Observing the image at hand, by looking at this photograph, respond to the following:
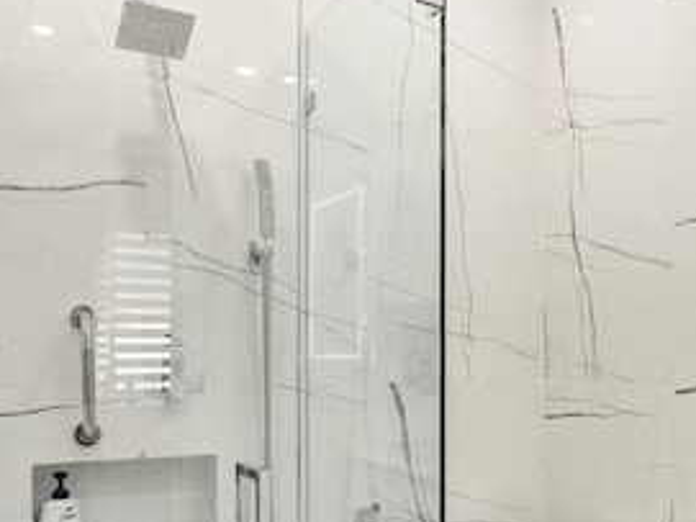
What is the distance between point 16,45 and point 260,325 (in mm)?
773

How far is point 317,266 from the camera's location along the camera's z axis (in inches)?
72.0

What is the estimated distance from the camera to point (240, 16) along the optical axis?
2080mm

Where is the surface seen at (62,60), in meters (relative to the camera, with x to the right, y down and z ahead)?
(-0.60, -0.42, 1.98)

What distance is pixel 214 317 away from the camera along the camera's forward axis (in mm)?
2022

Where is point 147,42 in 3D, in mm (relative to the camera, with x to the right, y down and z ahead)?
(-438, -487, 2055)

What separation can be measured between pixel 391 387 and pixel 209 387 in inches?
21.2

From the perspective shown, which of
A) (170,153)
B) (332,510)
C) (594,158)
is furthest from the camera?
(594,158)

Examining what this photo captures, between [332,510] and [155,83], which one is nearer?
[332,510]

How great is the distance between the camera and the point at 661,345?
2.10 m

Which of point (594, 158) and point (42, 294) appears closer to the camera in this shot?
point (42, 294)

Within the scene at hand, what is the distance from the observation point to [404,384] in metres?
1.64

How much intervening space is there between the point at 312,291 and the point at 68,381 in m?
0.58

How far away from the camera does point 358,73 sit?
177cm

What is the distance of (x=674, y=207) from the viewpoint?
2106 mm

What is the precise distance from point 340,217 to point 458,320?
834mm

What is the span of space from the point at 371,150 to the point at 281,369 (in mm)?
546

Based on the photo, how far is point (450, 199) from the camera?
8.21ft

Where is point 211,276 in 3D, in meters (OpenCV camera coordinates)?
(-0.30, 0.04, 2.02)

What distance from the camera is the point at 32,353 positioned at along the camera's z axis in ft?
6.29

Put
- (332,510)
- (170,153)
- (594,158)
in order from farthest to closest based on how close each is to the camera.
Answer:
(594,158) > (170,153) > (332,510)

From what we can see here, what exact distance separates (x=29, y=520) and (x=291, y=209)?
89 centimetres
